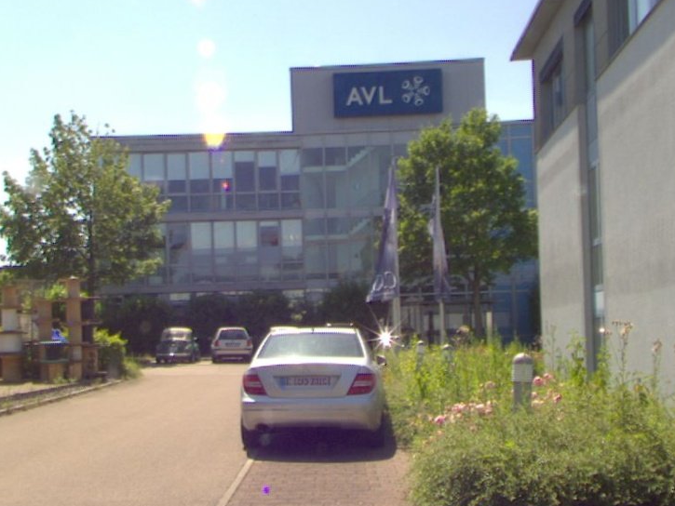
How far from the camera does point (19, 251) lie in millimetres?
37466

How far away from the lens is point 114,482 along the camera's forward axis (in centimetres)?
867

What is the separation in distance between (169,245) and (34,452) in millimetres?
37498

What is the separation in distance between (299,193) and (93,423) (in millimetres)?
35002

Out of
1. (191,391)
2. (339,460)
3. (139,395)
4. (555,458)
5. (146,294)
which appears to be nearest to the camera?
(555,458)

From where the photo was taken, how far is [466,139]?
40.2 m

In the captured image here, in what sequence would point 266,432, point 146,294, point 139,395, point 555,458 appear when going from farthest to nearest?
point 146,294, point 139,395, point 266,432, point 555,458

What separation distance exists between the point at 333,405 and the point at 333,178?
41.3 metres

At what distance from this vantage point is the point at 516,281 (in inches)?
1923

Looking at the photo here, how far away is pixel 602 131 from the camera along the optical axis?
19595 millimetres

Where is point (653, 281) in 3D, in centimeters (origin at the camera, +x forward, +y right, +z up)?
(1624, 530, -50)

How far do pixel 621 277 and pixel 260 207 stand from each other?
105ft

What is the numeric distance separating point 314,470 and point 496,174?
32.4m

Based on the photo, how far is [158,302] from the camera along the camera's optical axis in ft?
143

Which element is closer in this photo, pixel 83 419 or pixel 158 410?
pixel 83 419

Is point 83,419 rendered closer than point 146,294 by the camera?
Yes

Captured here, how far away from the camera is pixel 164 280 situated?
47.7m

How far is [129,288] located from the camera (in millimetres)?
47140

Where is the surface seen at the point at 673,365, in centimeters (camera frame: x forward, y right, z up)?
(1518, 530, -175)

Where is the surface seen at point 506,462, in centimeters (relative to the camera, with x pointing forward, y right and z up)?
(629, 113, -138)

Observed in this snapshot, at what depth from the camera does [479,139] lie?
41358 millimetres

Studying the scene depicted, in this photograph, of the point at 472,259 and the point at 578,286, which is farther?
the point at 472,259

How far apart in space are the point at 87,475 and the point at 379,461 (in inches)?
125
